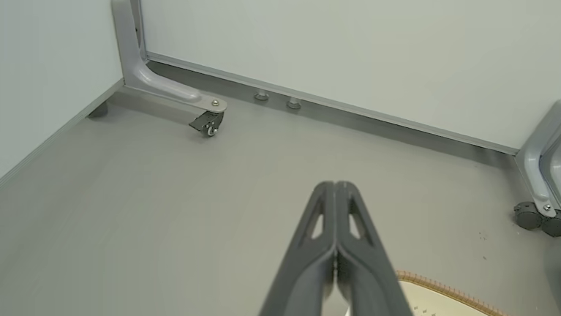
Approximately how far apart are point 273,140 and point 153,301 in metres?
0.429

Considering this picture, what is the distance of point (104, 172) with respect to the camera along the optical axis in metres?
0.708

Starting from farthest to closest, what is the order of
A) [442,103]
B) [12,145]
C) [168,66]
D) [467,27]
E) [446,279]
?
[168,66] → [442,103] → [467,27] → [446,279] → [12,145]

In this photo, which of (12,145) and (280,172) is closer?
(12,145)

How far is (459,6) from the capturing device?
66.6 centimetres

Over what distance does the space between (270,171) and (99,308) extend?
0.384 metres

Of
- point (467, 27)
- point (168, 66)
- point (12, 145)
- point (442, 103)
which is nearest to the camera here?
point (12, 145)

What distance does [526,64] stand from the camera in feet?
2.301

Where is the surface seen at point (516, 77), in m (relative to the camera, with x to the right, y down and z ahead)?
(0.510, -0.177, 0.723)

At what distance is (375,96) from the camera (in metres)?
0.824

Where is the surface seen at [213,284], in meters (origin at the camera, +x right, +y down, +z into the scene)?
(-0.102, 0.198, 0.567)

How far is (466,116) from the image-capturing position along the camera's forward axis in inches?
31.71

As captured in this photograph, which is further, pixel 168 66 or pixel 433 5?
pixel 168 66

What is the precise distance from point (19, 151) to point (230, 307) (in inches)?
15.41

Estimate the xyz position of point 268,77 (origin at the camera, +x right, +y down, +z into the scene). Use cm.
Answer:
(-2.6, -18.8, 85.2)

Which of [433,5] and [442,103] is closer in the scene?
[433,5]

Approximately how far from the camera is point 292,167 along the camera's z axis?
2.567ft

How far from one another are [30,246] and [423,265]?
652 mm

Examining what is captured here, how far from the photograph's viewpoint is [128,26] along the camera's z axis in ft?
2.335

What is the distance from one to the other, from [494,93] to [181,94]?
679mm

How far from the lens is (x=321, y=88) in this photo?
0.842 meters

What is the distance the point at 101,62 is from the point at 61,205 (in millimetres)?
264

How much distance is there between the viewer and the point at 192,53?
0.853 metres
